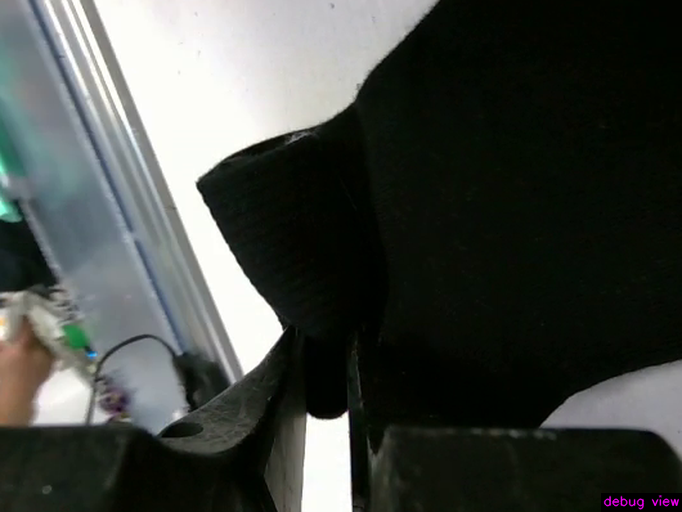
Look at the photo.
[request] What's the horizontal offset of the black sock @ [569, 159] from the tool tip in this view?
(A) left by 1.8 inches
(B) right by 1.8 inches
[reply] B
